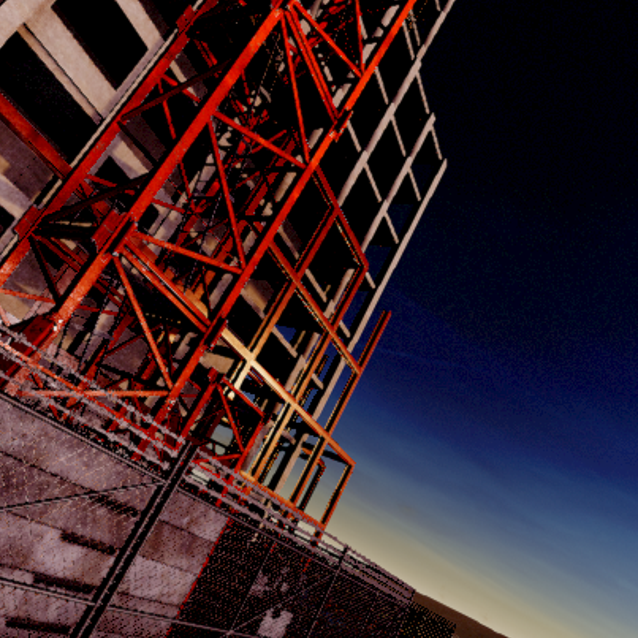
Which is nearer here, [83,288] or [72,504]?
[72,504]

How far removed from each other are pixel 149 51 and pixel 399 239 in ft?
72.5

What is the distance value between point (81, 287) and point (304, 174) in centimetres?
497

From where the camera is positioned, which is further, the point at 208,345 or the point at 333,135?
the point at 333,135

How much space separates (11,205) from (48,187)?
1.45 meters

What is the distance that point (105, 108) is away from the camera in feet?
59.0

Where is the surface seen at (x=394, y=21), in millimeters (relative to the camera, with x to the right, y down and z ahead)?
(1521, -6180, 11639)

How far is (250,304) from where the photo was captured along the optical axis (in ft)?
84.5

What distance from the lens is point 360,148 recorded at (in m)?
31.4

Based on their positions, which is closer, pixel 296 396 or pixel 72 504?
pixel 72 504

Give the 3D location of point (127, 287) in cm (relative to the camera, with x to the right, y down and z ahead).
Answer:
(-277, -43, 715)

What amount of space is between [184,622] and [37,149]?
12.0 meters

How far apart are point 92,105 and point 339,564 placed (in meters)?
17.1

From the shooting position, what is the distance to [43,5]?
16.0 meters

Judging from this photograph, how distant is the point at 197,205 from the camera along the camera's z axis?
10911 mm

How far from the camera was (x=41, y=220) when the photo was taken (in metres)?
8.23

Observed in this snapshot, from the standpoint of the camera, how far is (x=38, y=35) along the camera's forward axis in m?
16.0

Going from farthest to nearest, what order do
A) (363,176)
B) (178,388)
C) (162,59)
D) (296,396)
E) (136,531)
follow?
1. (363,176)
2. (296,396)
3. (162,59)
4. (178,388)
5. (136,531)

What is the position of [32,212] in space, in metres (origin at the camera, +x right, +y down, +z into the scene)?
(-4.70, -1.70, 8.14)

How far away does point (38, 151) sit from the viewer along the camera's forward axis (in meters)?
12.5

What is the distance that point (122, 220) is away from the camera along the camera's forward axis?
272 inches

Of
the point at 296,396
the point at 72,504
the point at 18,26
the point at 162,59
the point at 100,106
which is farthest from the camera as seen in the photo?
the point at 296,396

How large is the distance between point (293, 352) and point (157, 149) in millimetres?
12661
